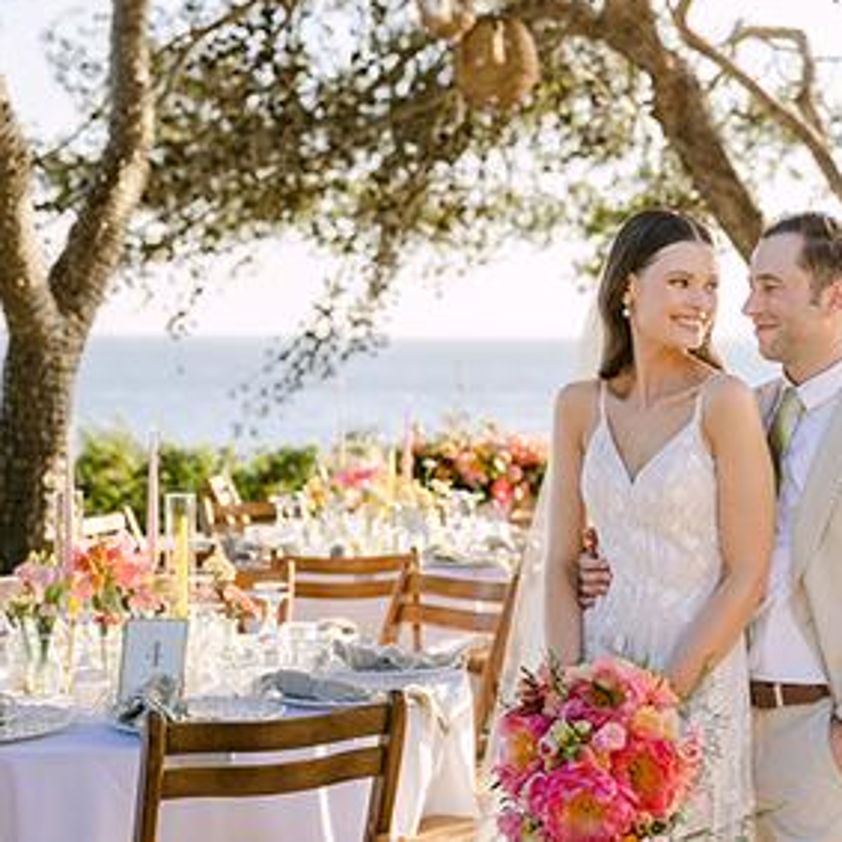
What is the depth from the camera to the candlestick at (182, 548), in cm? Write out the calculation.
Edge pixels: (180, 492), (180, 618)
True size across the line of sight ≈ 28.0 cm
Apparent size = 618 − 492 = 126 px
Focal length ≈ 1900 px
Depth = focal length × true size ÷ apparent size = 1900 × 28.0 ÷ 126 = 422.2 cm
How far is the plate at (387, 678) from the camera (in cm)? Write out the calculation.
Edge pixels: (324, 673), (467, 673)
True size across the line of sight ≈ 34.0 cm
Apparent size = 467 − 324 = 143 px
Depth = focal length × true size ÷ apparent size = 1900 × 34.0 ÷ 143 = 451.7 cm
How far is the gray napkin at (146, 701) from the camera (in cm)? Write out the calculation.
Edge pixels: (113, 714), (183, 699)
True size across the line of sight ≈ 15.0 cm
Apparent size = √((183 − 113)² + (714 − 699)²) = 72 px
Depth = focal length × true size ÷ apparent size = 1900 × 15.0 ÷ 72 = 395.8 cm
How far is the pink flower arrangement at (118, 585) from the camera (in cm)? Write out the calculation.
Edge pixels: (71, 580), (157, 580)
True size across the line of sight ≈ 19.4 cm
Apparent size = 157 − 71 = 86 px
Depth = focal length × true size ÷ apparent size = 1900 × 19.4 ÷ 86 = 428.6 cm
